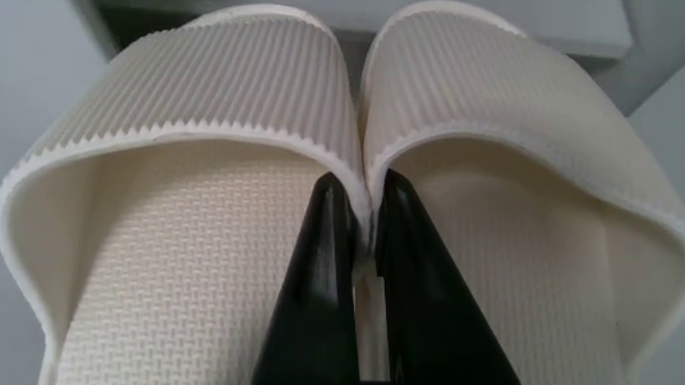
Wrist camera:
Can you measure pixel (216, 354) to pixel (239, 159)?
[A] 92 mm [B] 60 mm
B
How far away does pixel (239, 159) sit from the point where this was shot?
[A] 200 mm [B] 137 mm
B
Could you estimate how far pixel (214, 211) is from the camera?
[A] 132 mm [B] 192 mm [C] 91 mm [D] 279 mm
A
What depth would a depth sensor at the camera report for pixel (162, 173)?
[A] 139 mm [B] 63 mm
A
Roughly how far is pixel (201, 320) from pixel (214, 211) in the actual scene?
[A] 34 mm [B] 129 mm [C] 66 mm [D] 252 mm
A
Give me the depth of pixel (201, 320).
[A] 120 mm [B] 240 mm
A
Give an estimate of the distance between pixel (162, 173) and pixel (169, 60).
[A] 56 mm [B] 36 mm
B
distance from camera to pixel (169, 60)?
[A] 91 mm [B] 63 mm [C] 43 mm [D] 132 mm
D
